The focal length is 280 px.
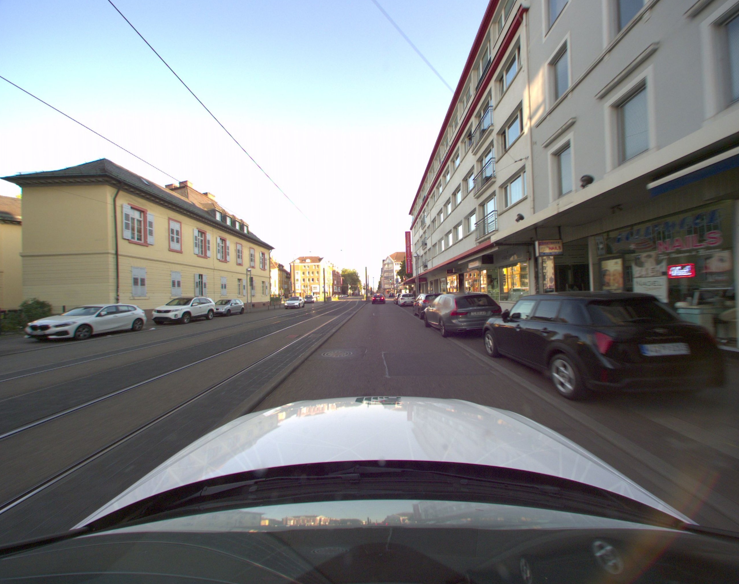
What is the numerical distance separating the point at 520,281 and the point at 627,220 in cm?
597

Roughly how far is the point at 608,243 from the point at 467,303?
4177 millimetres

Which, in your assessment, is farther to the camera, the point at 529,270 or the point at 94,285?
the point at 94,285

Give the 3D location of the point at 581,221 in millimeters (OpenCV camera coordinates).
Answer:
(6288, -2063, 8089)

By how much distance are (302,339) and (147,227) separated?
18.7 metres

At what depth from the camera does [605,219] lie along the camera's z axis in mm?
7756

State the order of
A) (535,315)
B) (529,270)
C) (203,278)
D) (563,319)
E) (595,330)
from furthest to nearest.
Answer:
(203,278) > (529,270) > (535,315) > (563,319) > (595,330)

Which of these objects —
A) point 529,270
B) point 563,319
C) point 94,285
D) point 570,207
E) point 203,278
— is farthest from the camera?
point 203,278

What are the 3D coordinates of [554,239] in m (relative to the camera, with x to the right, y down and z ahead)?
(6.81, -1.91, 10.10)

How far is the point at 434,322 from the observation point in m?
10.8

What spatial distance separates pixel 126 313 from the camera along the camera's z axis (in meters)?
14.2

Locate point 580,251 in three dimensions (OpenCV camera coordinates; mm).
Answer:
(8320, -1571, 10780)

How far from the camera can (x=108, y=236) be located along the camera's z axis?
17.6 m

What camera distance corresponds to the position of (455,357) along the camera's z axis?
6494 millimetres

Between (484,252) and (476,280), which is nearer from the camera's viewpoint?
(484,252)

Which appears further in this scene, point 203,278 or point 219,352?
point 203,278

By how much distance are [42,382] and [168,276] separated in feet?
65.6

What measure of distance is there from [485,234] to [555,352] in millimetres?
14203

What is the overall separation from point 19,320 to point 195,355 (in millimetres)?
18149

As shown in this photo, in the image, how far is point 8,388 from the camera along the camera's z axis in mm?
4887

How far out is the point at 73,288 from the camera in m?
17.5

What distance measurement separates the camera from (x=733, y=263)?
499 cm

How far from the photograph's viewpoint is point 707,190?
479cm
